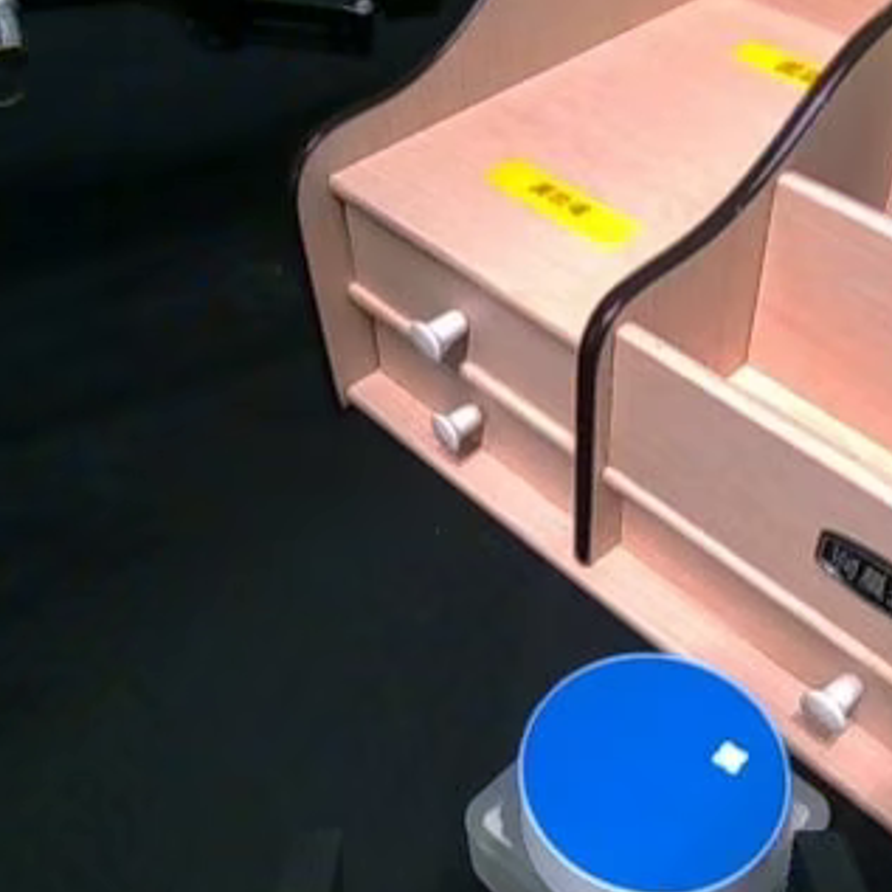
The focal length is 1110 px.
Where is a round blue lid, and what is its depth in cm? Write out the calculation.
Position in the image: (651, 766)
Endpoints: (519, 775), (789, 775)
Size in pixels = 789 - 519 = 270 px
Physical size ≈ 5.3 cm
Distance = focal length · physical size / size in pixels = 1110 · 5.3 / 270 = 21.8 cm
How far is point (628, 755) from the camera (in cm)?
22.3
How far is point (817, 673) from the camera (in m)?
0.28
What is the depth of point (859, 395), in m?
0.29
